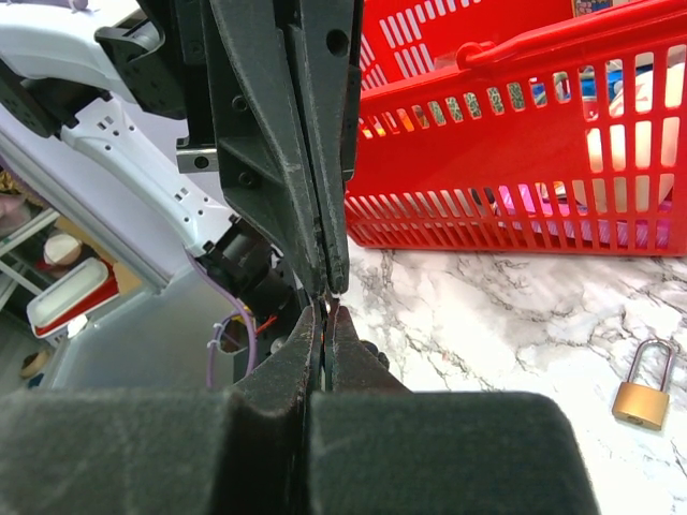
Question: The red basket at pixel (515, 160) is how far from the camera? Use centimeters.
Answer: 35.1 cm.

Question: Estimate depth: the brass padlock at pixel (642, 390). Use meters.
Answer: 0.303 m.

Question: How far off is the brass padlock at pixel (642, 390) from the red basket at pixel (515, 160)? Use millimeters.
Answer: 199 mm.

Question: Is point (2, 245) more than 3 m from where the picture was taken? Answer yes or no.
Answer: No.

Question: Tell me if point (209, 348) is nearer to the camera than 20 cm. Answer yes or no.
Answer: No.

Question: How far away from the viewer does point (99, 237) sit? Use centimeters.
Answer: 76.4 cm.

